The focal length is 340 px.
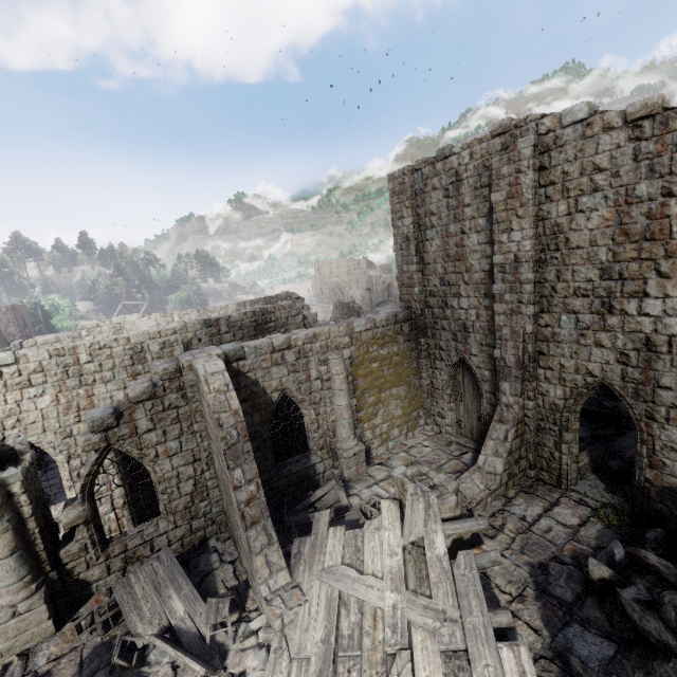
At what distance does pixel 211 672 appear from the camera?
23.2 ft

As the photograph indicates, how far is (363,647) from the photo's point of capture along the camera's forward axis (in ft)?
21.5

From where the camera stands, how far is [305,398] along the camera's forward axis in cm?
1270

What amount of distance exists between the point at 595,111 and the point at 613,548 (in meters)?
11.2

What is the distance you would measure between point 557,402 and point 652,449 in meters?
2.49

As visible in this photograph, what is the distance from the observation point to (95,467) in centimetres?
937

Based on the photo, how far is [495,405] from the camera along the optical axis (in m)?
13.2

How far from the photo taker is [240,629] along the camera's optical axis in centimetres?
818

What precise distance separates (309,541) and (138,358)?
366 inches

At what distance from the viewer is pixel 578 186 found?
9445 millimetres

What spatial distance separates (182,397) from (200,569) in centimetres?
510

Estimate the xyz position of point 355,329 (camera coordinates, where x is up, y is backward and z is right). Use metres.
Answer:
(0.36, -13.59, 0.70)

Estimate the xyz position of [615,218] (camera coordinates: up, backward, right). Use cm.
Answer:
(316, -891, 728)

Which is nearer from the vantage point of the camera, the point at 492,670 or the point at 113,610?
the point at 492,670

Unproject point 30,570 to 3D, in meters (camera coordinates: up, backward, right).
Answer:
(-5.79, -8.44, -7.69)

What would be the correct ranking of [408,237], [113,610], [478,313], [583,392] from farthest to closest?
1. [408,237]
2. [478,313]
3. [583,392]
4. [113,610]

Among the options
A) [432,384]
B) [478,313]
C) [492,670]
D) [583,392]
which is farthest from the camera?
[432,384]

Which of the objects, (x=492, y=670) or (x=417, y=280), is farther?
(x=417, y=280)

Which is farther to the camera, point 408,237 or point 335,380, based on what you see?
point 408,237

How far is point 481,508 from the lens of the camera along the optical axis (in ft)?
35.9

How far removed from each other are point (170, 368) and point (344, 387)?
19.8ft

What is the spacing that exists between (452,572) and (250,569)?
5025 millimetres

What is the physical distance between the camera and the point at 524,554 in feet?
30.2
